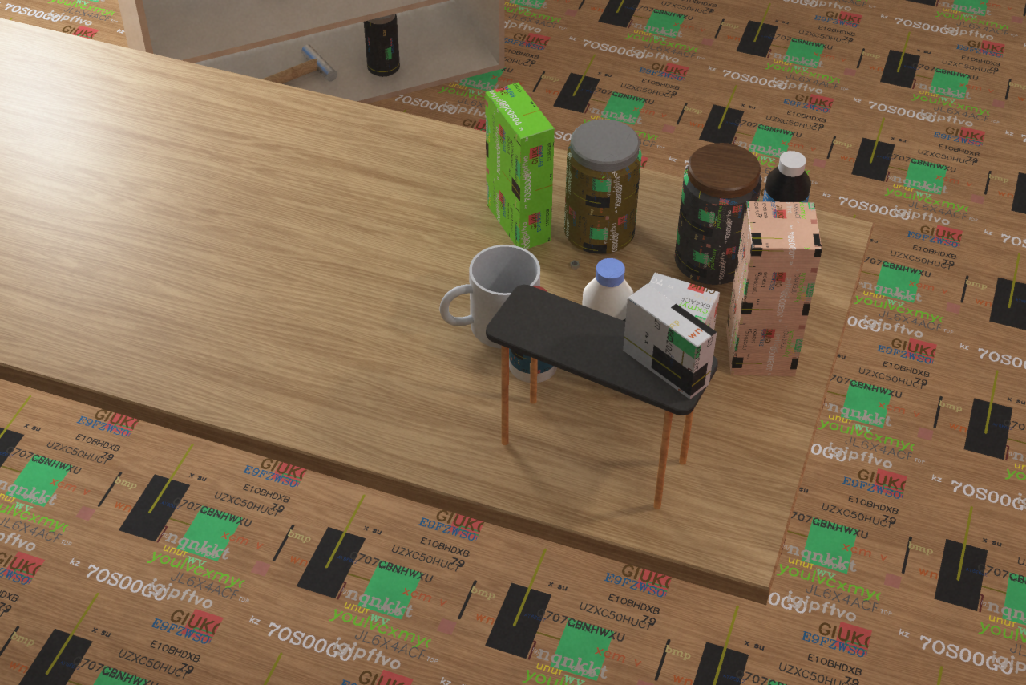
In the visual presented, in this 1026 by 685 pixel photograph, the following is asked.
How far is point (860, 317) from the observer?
2.806 metres

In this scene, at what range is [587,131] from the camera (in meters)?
1.726

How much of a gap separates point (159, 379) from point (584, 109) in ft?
5.653

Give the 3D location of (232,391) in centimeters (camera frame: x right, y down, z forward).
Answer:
(-30.5, 5.4, 165.0)

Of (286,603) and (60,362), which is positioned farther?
(286,603)

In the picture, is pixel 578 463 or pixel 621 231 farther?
pixel 621 231

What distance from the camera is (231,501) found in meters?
2.516

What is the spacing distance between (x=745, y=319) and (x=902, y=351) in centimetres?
123.5

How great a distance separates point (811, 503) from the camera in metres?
2.519

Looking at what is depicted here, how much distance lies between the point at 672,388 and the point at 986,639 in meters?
1.157

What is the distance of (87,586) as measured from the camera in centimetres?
240.3

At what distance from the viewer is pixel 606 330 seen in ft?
4.875

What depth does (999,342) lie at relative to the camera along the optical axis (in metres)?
2.766

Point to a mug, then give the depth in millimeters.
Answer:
(494, 277), 1714 millimeters

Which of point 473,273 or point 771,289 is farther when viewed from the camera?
point 473,273

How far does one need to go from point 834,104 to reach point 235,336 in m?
1.882

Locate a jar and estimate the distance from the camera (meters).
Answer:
[715, 211], 1.672 meters

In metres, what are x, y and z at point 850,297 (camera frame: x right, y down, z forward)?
(0.390, -0.052, 1.751)

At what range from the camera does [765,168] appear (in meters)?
3.084
